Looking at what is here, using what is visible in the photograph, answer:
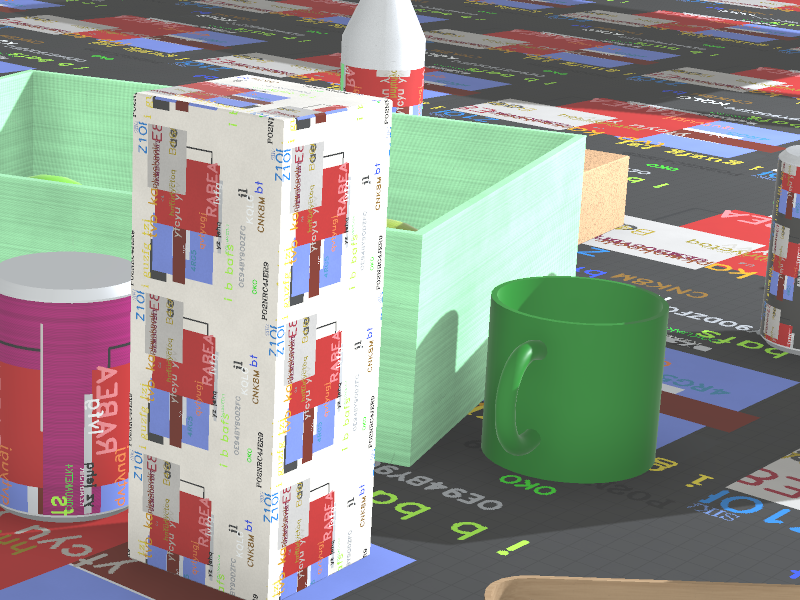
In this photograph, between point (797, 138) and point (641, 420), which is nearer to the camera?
point (641, 420)

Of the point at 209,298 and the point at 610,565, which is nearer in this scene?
the point at 209,298

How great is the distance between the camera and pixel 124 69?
207.4cm

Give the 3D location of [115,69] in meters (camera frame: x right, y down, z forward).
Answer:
(-0.308, -0.250, 2.071)

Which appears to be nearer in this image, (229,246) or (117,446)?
(229,246)

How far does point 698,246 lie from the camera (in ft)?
4.71

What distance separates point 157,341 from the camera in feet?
2.62

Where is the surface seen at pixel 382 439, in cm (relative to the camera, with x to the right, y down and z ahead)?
(-0.9, 7.0, 96.1)

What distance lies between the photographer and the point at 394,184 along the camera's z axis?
124.6 centimetres

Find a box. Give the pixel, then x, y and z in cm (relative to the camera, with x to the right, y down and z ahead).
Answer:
(255, 330), at (-5.8, 1.2, 76.6)

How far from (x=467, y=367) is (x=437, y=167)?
9.37 inches

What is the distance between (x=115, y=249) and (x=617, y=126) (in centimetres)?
98.7

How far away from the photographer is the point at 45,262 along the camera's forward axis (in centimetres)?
88.1

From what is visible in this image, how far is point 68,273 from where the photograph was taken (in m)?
0.86

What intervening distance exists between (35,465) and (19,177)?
203 mm

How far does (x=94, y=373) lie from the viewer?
0.85 meters

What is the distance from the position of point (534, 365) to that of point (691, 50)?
1.57 metres

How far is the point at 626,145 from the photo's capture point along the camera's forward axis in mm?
1803
